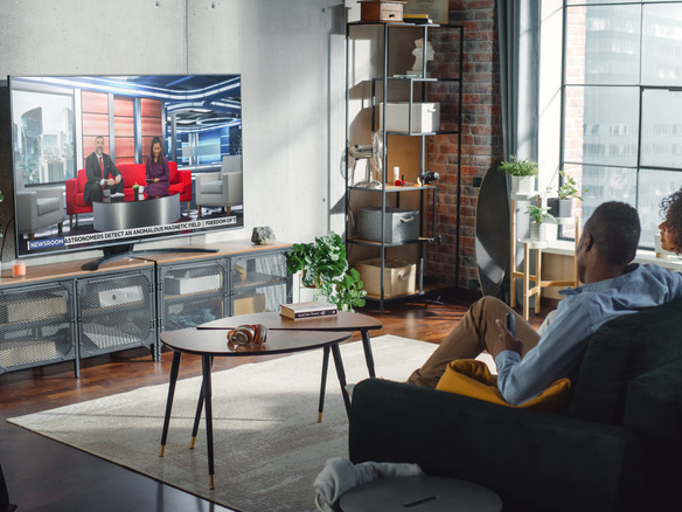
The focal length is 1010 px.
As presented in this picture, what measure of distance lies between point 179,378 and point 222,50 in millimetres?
2222

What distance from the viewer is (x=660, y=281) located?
296 centimetres

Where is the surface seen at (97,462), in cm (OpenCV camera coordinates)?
(-100, 84, 414)

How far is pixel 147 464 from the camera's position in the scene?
4.08 metres

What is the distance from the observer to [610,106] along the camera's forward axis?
23.3 ft

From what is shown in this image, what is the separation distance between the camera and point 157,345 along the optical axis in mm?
5824

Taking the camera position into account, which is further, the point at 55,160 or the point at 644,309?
the point at 55,160

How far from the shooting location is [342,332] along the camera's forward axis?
13.8 ft

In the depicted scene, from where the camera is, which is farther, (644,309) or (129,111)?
(129,111)

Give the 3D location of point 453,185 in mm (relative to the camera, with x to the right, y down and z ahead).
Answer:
(868, -544, 7768)

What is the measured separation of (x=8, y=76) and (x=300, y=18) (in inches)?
91.3

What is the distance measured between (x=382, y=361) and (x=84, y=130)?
2.10 m

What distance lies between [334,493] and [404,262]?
5206 millimetres

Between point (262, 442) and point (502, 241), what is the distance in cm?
338

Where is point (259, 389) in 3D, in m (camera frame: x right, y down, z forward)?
(-0.41, 0.68, 5.13)

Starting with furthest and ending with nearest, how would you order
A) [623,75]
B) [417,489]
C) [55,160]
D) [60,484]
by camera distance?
1. [623,75]
2. [55,160]
3. [60,484]
4. [417,489]

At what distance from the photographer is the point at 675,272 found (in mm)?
3073

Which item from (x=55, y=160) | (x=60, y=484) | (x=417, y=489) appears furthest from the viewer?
(x=55, y=160)

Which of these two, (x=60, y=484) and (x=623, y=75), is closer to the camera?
(x=60, y=484)

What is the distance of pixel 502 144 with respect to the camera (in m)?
7.49

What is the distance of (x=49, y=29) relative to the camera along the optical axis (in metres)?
5.55

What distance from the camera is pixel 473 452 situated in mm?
2728

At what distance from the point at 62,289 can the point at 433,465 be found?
314 cm
